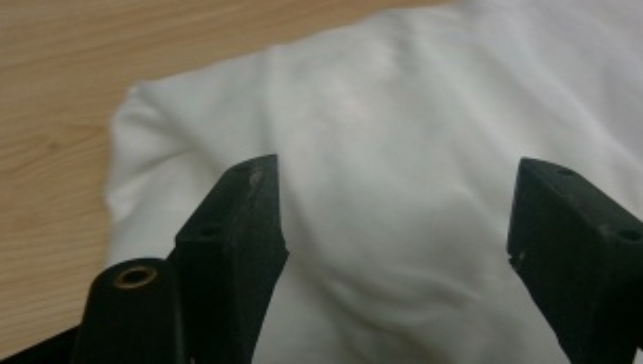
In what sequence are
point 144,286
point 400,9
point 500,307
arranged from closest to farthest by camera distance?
point 144,286 < point 500,307 < point 400,9

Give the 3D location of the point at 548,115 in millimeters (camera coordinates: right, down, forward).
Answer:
(107, -31, 208)

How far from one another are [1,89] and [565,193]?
27.6cm

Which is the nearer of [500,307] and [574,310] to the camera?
[574,310]

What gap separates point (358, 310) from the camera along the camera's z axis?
0.168 meters

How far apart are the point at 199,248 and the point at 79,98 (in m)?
0.208

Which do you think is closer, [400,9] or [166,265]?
[166,265]

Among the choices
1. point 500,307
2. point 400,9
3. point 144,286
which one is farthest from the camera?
point 400,9

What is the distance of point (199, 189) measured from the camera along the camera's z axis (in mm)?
203

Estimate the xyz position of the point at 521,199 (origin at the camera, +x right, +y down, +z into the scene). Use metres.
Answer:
(0.045, 0.004, 0.100)

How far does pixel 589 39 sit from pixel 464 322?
0.584ft

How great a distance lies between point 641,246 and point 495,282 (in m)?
0.108

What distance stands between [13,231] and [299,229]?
117mm

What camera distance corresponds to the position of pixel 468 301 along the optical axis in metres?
0.167

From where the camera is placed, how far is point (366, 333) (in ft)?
0.535

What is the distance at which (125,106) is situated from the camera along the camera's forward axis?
23.6cm

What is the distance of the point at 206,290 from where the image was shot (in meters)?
0.073

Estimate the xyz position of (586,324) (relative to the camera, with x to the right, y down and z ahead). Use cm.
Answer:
(4.4, 2.4, 7.3)

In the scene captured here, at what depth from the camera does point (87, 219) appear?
19.8 centimetres

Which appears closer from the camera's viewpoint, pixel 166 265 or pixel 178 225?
pixel 166 265

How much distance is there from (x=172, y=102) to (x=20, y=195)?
7.6cm

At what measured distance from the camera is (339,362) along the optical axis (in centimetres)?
15.7

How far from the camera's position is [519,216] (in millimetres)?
102
